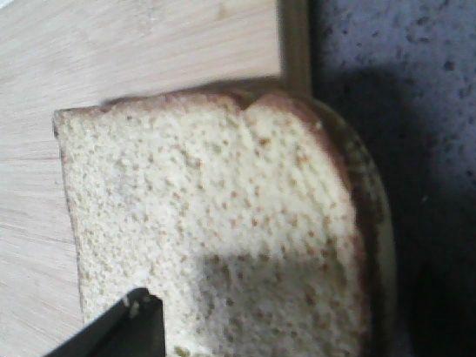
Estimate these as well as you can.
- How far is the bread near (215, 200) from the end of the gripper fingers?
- around 3.9 cm
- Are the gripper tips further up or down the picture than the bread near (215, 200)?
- down
